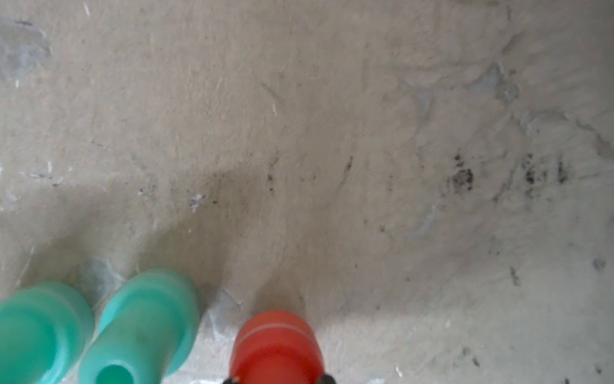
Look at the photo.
The spot at (349, 331) and the cap at (273, 324): which of them is farther from the lens? Reply in plain English.
Answer: Between the spot at (349, 331) and the cap at (273, 324), the greater distance from the camera belongs to the spot at (349, 331).
How far off is the spot at (358, 87) from whoever took this picture (m)? Reply in plain English.
Answer: The distance between the camera and the spot at (358, 87) comes out to 0.121 m.
What's the distance from my viewpoint to the spot at (10, 227) (m)? Reply in plain English.
Answer: Measured from the camera, the spot at (10, 227) is 0.105 m away.
The spot at (221, 144) and the spot at (326, 377): which of them is farther from the lens? Reply in plain English.
Answer: Out of the spot at (221, 144) and the spot at (326, 377), the one further from the camera is the spot at (221, 144).
how far is the cap at (273, 324) from the spot at (326, 377) in real life
(Unit: m) Reply in plain English.
Answer: The Euclidean distance from the spot at (326, 377) to the cap at (273, 324) measures 0.020 m.
camera to the spot at (108, 249) distance pls
(Unit: m) Reply in plain English.
Answer: The spot at (108, 249) lies at roughly 0.111 m from the camera.
Give an estimate of the distance between the spot at (349, 331) and the spot at (108, 249). (Unit: m) Reply in plain English.
Answer: The straight-line distance between the spot at (349, 331) and the spot at (108, 249) is 0.080 m.
